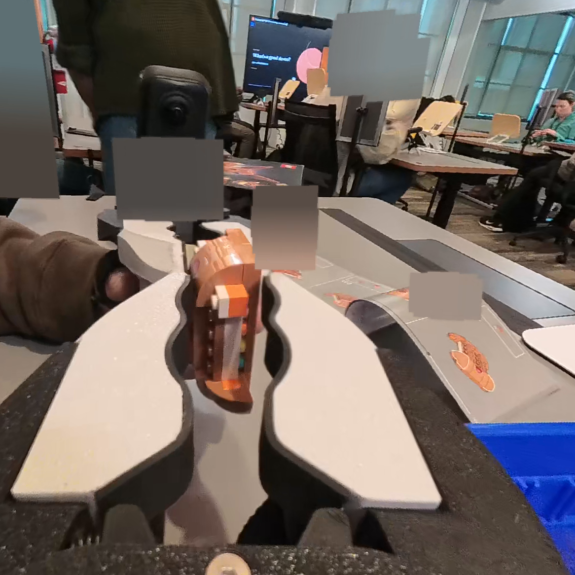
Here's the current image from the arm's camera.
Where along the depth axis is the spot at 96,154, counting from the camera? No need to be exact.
It's 165cm away.
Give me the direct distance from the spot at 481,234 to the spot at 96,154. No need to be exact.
That's roughly 346cm.
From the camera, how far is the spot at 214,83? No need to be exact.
The camera is 116cm from the spot at 214,83.
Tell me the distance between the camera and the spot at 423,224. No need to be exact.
I'd say 83cm.
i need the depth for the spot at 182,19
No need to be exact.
It's 107cm away.
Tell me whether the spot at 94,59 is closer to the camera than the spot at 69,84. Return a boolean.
true
